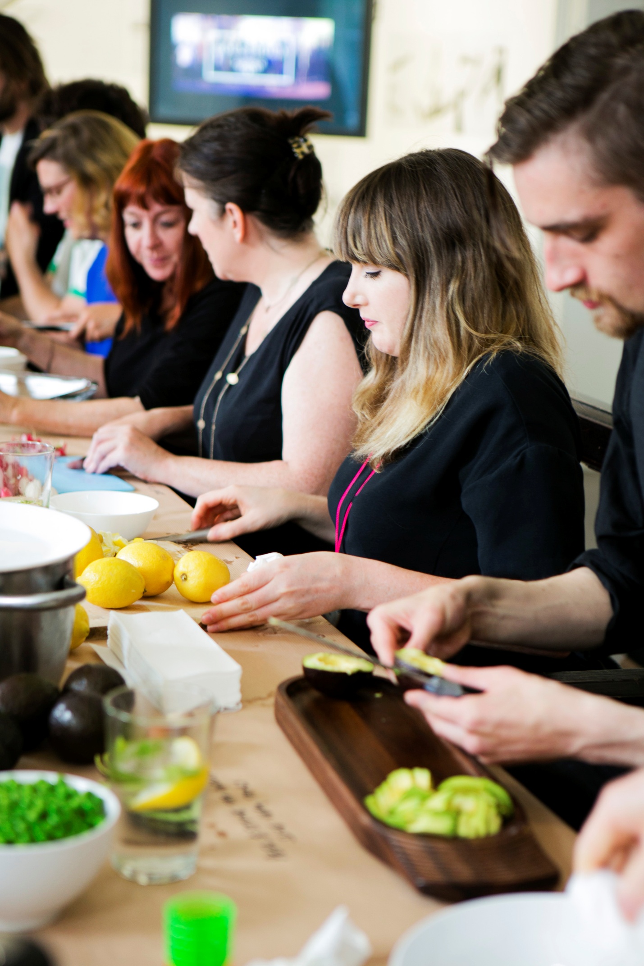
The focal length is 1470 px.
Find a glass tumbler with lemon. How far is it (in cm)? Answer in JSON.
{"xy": [157, 779], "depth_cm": 105.1}
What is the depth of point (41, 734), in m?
1.196
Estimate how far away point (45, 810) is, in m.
1.024
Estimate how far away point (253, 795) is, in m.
1.177
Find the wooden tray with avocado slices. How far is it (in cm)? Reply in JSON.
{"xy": [391, 747], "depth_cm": 123.4}
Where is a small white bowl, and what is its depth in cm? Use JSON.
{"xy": [108, 510], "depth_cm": 188.9}
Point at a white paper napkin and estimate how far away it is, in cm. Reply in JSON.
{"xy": [173, 655], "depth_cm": 130.7}
